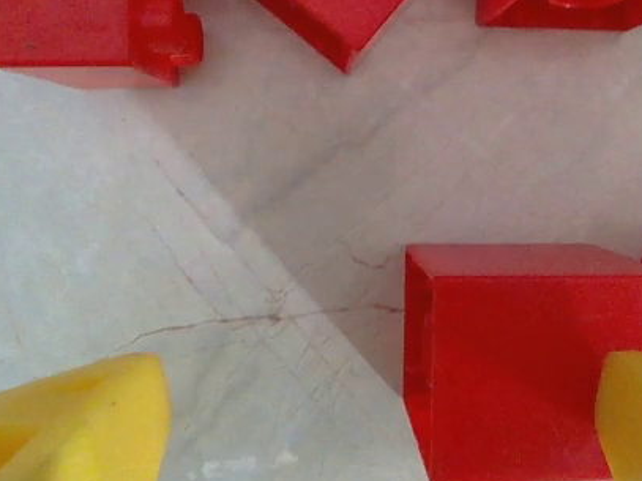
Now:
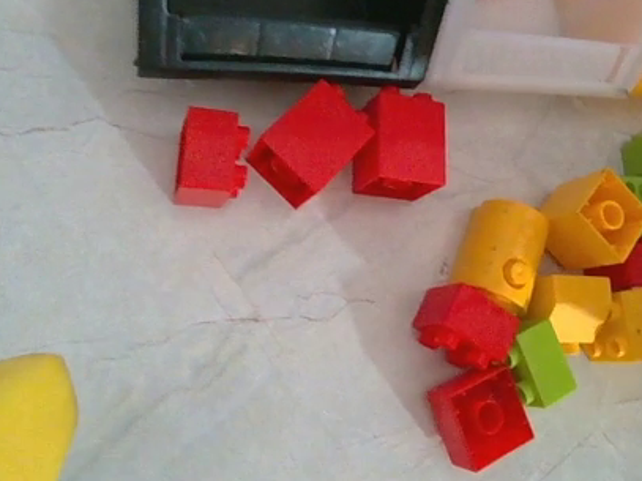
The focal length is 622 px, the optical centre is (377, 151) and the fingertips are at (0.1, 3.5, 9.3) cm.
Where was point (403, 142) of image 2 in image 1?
out of view
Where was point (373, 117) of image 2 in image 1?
out of view
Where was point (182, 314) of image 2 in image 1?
[123, 316]
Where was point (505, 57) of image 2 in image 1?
out of view
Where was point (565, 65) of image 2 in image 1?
out of view
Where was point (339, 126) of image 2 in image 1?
out of view
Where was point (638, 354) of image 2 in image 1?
out of view
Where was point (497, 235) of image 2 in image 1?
out of view
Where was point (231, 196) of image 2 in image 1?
[180, 65]
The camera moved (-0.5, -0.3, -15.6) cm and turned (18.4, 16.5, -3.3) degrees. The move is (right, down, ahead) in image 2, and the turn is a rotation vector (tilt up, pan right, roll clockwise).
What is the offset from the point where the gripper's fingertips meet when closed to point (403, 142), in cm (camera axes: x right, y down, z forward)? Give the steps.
Match in image 1: out of view, so can't triangulate
Depth ~ 26.2 cm
Right of the camera = (x - centre x) * depth / focal length = (403 - 377) * 26.2 / 622 = 1.1 cm
Down from the camera = (y - centre y) * depth / focal length = (142 - 151) * 26.2 / 622 = -0.4 cm
Offset = (right, down, depth) - fingertips = (1.1, -0.4, 26.2) - (0.1, 3.5, 9.3) = (1.0, -3.9, 16.9) cm
Would the fingertips close on that exact spot? no
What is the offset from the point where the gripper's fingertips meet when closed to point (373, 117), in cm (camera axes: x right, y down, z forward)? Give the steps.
Match in image 1: out of view, so can't triangulate
Depth ~ 26.7 cm
Right of the camera = (x - centre x) * depth / focal length = (373 - 377) * 26.7 / 622 = -0.2 cm
Down from the camera = (y - centre y) * depth / focal length = (117 - 151) * 26.7 / 622 = -1.5 cm
Offset = (right, down, depth) - fingertips = (-0.2, -1.5, 26.7) - (0.1, 3.5, 9.3) = (-0.3, -5.0, 17.4) cm
Would the fingertips close on that exact spot? no
